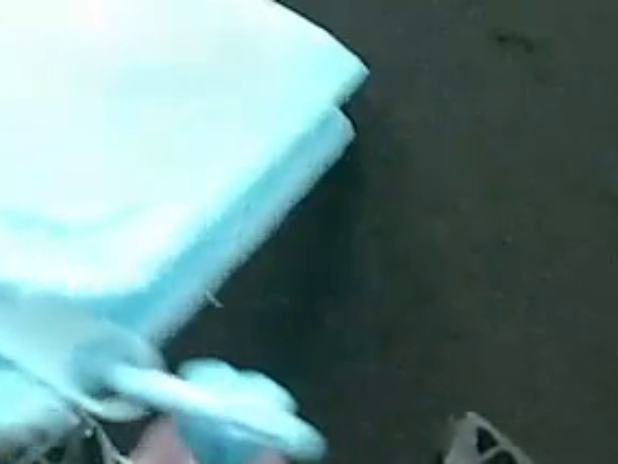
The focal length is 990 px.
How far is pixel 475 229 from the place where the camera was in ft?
0.904

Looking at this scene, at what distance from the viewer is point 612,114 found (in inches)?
12.54

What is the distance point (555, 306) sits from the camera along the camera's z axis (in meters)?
0.266

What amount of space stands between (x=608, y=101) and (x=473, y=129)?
0.162 ft

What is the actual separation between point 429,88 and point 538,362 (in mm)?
95

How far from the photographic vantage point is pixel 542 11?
342 mm

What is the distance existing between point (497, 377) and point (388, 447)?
37mm

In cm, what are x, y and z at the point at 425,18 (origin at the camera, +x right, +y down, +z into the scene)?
(3.6, -6.7, 32.7)

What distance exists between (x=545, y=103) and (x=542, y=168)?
1.09 inches

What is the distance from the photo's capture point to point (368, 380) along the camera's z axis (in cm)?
23.8

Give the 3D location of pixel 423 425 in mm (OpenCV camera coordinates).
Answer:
(27, 46, 234)

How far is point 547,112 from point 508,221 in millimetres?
48

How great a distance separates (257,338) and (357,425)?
0.103 feet

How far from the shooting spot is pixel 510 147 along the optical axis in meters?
0.299

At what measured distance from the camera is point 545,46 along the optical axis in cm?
33.2

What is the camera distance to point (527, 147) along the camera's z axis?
30.1 cm

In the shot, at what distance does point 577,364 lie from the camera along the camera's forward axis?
0.256 meters

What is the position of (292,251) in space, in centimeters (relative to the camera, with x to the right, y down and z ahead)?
(-0.4, 0.5, 25.6)
